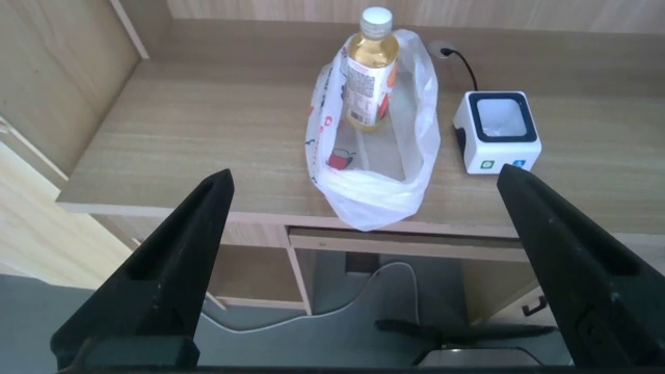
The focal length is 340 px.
1. Which one is more distant from the lens: the spot at pixel (589, 88) or the bag at (358, 192)?
The spot at pixel (589, 88)
2. What's the depth of the spot at pixel (343, 209) in this frame in centimetres?
41.5 cm
3. Say whether the spot at pixel (612, 272) is located less than 6.5 cm from the camera that shot this. (Y/N)
N
4. What distance separates the spot at pixel (298, 298) from the camera in centimetres?
98.3 cm
